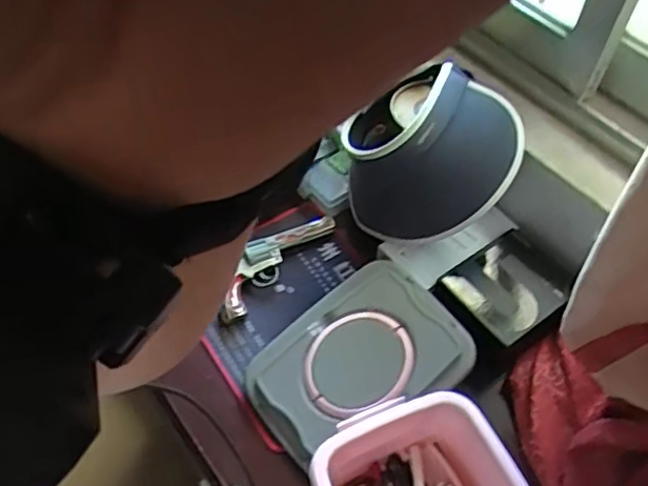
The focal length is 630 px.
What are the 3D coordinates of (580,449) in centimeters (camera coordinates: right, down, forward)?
(27.6, 22.3, 67.4)

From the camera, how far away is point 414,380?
0.706 meters

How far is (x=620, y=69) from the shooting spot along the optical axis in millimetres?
757

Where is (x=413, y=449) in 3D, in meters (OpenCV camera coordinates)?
(0.098, 0.226, 0.686)

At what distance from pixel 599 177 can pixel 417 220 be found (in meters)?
0.221

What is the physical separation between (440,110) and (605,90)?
0.724 feet

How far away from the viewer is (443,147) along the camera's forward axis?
728 mm

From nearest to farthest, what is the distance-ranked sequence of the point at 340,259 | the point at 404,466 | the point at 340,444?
the point at 340,444
the point at 404,466
the point at 340,259

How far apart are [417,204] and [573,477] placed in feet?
1.153

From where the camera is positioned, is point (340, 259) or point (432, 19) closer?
point (432, 19)

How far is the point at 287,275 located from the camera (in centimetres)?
85.0

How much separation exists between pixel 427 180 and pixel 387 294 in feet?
0.469

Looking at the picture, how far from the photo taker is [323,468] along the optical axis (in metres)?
0.597

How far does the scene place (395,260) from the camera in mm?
810

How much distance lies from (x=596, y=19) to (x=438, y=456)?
1.675 ft

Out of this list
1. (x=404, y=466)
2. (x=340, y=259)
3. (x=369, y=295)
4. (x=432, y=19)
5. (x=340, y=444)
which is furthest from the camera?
(x=340, y=259)

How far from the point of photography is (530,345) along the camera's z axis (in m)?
0.756

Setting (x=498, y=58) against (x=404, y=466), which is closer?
(x=404, y=466)

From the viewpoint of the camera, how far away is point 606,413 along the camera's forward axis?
0.678 meters

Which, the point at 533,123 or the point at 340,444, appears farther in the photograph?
the point at 533,123

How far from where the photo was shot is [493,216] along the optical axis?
80.1 centimetres

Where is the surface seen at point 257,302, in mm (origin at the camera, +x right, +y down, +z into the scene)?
(-88, 79, 828)

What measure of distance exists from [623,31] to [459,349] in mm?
408
